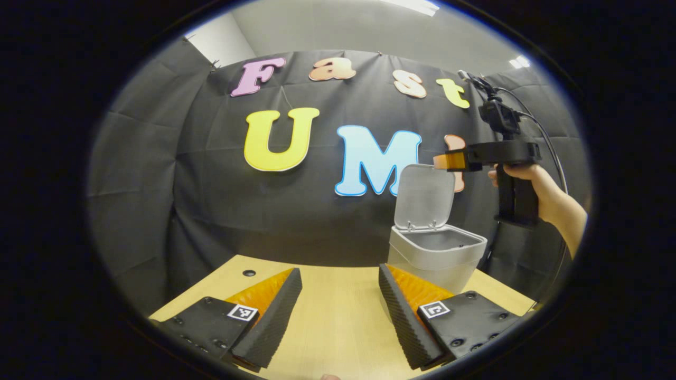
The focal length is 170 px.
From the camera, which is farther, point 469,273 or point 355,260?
point 355,260

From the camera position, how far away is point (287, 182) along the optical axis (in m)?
0.70

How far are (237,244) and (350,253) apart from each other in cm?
55.6

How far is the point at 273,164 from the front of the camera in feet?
2.26

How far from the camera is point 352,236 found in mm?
731

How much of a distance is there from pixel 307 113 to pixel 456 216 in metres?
0.96

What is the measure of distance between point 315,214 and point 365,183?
0.26 m

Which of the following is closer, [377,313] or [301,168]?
[377,313]

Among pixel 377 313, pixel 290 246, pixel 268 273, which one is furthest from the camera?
pixel 290 246

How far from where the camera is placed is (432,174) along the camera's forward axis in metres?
0.48

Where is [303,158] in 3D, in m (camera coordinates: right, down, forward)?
(-0.145, -0.181, 0.701)

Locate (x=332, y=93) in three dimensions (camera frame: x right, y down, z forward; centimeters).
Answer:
(-2.1, -57.9, 69.8)

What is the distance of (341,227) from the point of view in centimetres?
72.6

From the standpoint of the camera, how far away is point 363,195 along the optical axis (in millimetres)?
724

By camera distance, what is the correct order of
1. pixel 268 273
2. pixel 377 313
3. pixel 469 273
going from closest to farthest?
pixel 469 273
pixel 377 313
pixel 268 273

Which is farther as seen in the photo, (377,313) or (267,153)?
(267,153)

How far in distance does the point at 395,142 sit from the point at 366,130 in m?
0.15

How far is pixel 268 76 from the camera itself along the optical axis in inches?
26.16

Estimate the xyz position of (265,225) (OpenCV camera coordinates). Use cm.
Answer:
(-32.0, 15.3, 70.1)

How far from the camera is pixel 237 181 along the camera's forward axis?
2.234 feet

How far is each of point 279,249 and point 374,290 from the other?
46.4 cm

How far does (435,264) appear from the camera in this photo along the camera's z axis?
277 mm

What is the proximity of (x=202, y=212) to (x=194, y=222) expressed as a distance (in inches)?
4.06
